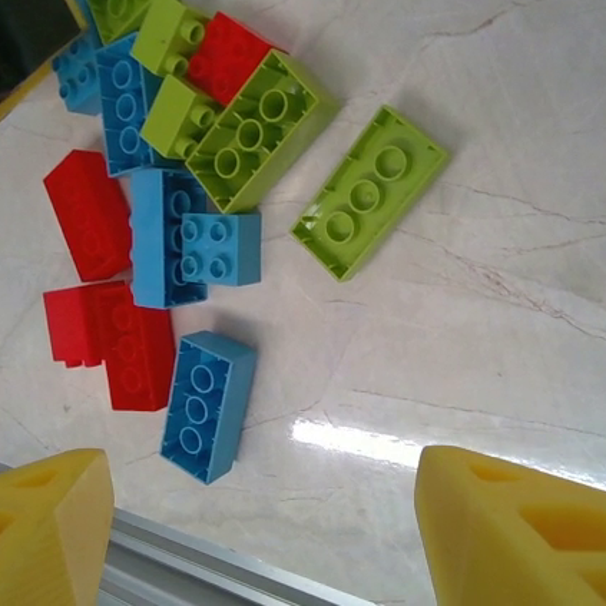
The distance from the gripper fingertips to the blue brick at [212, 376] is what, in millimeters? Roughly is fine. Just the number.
164
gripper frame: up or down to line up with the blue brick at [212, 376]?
down
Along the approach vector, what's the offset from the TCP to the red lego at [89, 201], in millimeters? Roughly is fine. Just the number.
210
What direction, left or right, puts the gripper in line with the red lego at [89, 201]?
left
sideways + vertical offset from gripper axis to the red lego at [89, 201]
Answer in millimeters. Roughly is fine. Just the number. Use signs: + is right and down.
(-88, 28)
